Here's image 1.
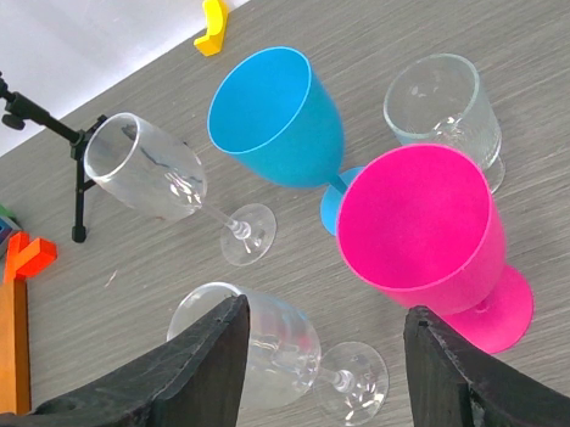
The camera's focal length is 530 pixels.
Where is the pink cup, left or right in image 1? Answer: right
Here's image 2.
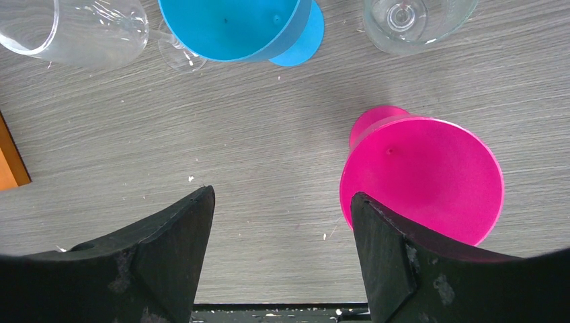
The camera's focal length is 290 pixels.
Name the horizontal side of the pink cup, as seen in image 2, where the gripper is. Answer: left
